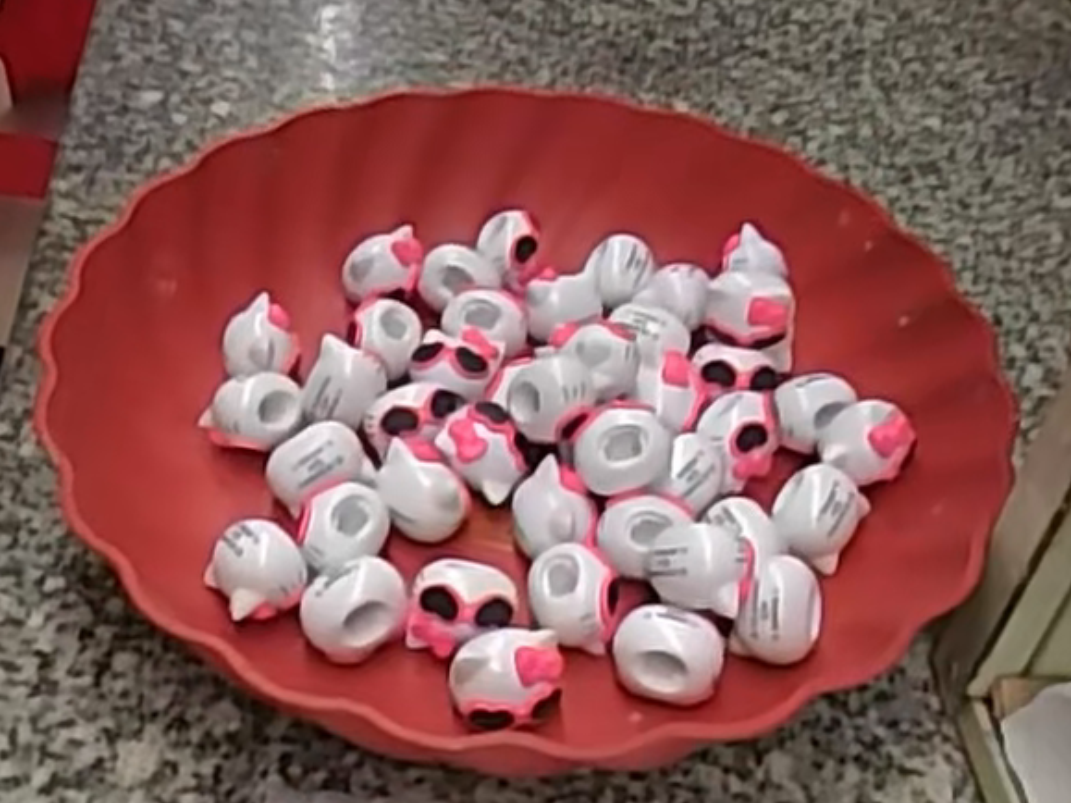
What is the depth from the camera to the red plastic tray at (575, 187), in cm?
36.2
